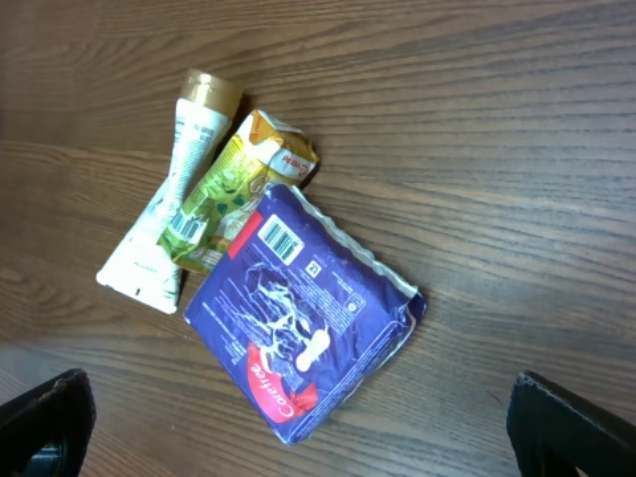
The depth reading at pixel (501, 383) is 0.273 m.
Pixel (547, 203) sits 0.269 m from the camera.
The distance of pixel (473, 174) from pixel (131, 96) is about 0.351 m.
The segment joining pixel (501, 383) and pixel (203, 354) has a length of 0.240 m.
